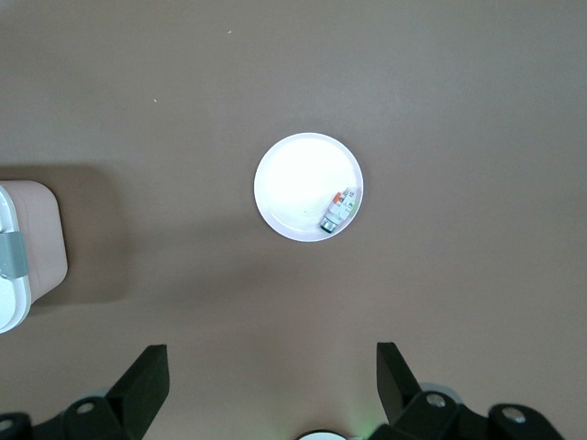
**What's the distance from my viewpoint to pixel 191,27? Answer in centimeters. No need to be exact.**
Close to 58 cm.

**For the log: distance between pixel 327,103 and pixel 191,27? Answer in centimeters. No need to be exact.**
About 26 cm apart.

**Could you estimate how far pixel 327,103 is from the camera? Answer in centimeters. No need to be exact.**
That's 59 cm.

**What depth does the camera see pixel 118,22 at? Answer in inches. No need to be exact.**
Close to 23 in.

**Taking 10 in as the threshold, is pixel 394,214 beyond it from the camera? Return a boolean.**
True

